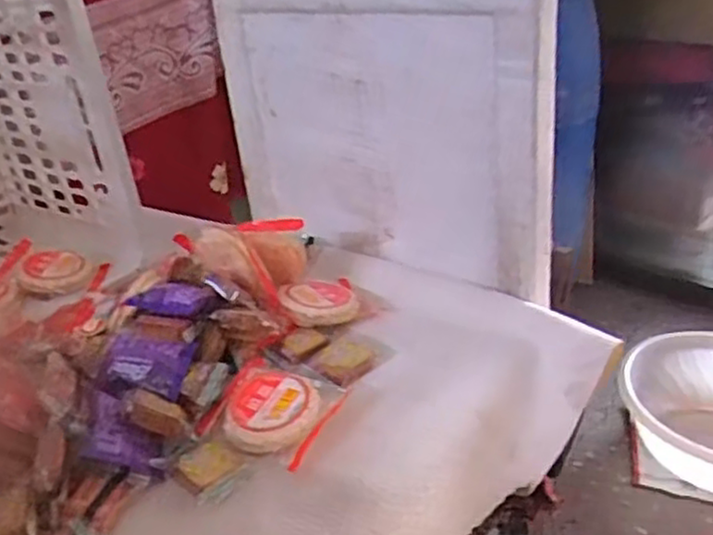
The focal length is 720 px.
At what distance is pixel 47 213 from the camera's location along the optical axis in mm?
902

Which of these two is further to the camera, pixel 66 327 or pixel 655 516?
pixel 655 516

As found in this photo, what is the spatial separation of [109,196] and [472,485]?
51.7 centimetres

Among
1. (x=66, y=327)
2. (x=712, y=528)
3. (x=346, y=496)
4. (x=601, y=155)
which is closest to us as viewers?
(x=346, y=496)

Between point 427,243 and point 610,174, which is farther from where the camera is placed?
point 610,174

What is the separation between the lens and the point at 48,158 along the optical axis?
2.767 feet

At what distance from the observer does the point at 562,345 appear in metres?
0.620

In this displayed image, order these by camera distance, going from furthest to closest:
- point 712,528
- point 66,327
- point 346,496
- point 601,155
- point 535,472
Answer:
point 601,155 > point 712,528 > point 66,327 > point 535,472 > point 346,496

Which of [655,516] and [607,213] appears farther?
[607,213]

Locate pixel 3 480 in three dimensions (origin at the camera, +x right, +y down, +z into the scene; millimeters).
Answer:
(-246, 149, 500)

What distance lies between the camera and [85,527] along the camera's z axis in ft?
1.614

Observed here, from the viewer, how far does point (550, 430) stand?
0.584 metres

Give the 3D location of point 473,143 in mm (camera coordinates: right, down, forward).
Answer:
(106, -113, 658)

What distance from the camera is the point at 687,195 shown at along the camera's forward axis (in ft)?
5.064

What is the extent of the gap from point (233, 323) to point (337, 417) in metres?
0.131

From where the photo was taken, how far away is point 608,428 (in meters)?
1.249

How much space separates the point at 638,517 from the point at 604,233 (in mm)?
661

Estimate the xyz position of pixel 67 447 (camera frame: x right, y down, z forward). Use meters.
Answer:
(-0.212, 0.132, 0.527)

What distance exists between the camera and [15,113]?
2.766 feet

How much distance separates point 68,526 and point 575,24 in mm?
1113

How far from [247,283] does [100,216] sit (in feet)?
0.881

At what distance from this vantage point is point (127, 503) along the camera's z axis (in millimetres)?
507

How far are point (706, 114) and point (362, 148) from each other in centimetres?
103.4
